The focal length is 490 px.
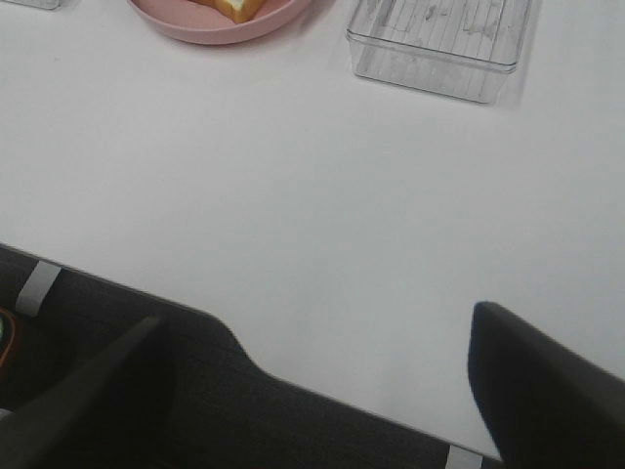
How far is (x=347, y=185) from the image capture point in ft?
1.245

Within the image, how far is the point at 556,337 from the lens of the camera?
1.048ft

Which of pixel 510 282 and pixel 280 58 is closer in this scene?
pixel 510 282

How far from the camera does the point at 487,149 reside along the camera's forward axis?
38.6 cm

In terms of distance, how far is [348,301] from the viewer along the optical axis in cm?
33.9

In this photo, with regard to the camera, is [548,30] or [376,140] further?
[548,30]

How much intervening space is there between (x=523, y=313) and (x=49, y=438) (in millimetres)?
315

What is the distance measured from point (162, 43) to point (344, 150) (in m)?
0.207

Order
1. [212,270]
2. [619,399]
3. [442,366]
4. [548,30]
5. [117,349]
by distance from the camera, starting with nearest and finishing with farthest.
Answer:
[619,399]
[117,349]
[442,366]
[212,270]
[548,30]

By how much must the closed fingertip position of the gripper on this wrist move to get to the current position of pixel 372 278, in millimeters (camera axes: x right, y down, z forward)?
(42, 13, 224)

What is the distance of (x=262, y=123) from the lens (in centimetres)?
41.1

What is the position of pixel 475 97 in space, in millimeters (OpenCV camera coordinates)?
(132, -98, 402)

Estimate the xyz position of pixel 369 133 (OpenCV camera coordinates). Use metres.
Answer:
(0.046, -0.068, 0.400)

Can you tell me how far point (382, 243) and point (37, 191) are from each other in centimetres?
27.7

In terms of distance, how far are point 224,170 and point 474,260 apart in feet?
0.665

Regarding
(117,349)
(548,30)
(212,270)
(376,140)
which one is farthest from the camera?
(548,30)

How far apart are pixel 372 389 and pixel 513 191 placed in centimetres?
17.9

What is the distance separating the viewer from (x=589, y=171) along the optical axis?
0.372m

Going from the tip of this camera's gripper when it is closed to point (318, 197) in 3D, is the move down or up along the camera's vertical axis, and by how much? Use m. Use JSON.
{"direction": "up", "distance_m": 0.046}

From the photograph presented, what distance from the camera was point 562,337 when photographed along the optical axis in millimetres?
319

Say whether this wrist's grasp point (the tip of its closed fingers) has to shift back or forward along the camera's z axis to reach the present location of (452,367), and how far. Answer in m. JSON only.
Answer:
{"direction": "forward", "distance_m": 0.194}

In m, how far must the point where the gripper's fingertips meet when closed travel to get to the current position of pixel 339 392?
0.209

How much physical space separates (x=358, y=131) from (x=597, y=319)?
217mm

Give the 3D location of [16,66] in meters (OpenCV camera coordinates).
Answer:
(-0.275, -0.139, 0.457)

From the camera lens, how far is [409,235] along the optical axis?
357mm

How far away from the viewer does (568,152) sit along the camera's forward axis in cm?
38.0

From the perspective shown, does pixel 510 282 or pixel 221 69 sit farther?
pixel 221 69
